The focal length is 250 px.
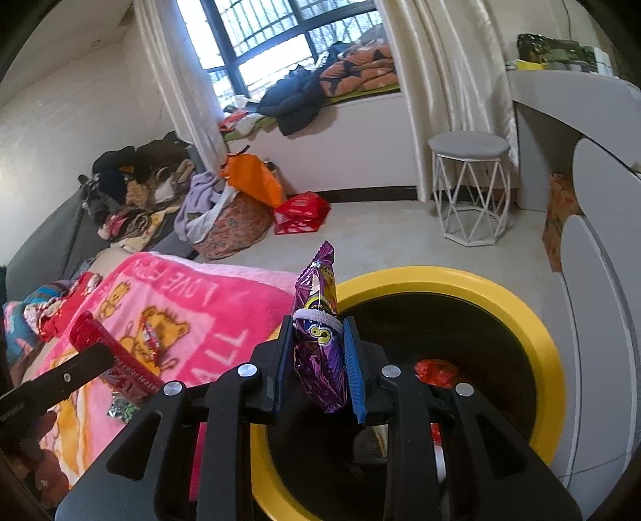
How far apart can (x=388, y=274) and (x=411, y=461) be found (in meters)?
0.22

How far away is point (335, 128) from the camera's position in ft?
4.16

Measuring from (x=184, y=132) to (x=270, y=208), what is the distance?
3.182 ft

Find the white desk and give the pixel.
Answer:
(573, 92)

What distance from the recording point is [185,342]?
12.06 inches

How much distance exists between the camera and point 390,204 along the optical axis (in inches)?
55.87

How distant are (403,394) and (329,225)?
1425 mm

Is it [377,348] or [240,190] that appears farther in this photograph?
[240,190]

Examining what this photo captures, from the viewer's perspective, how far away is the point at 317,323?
0.11m

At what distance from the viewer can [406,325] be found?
0.26 meters

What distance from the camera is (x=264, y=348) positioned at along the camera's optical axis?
0.09 meters

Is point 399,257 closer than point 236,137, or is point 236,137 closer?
point 399,257

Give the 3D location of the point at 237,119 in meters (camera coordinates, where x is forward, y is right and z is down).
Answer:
(1.604, -0.636, -1.119)

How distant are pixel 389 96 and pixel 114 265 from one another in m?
1.62

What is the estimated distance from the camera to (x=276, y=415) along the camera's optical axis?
2.54 inches

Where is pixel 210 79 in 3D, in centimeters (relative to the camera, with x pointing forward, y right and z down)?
(160.5, -99.2, -167.2)

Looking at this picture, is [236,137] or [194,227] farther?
[236,137]

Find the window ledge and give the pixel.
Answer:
[366,93]

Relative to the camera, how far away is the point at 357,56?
930 millimetres
